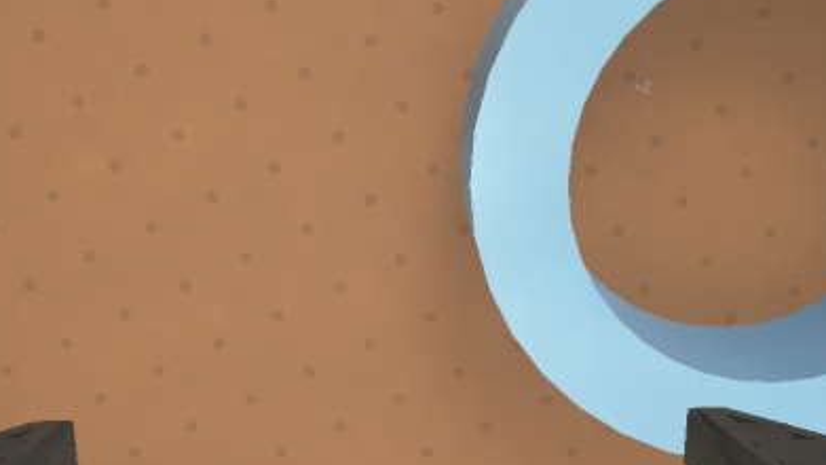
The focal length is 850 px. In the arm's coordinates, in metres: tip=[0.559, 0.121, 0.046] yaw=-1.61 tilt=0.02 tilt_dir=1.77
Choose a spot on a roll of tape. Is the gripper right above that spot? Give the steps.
Roll of tape: pixel (546, 72)
Spot straight below the gripper: (388, 302)
Offset right in the picture ≈ 0.027 m
Offset up in the picture ≈ 0.050 m
Picture right, in the arm's axes = (cos(yaw), sin(yaw)) = (cos(-1.61), sin(-1.61)) = (-0.039, -0.999)
Picture up, in the arm's axes = (-sin(yaw), cos(yaw)) = (0.999, -0.039)
Move = offset right × picture right + offset up × picture up = 0.027 × (-0.039, -0.999) + 0.050 × (0.999, -0.039) = (0.049, -0.029) m
Goal = tip + move = (0.559, 0.121) + (0.049, -0.029) = (0.608, 0.092) m
Length of the move = √(0.049² + (-0.029)²) = 0.057 m
Lined up (within 0.02 m)? 0.057 ≥ 0.02, so no
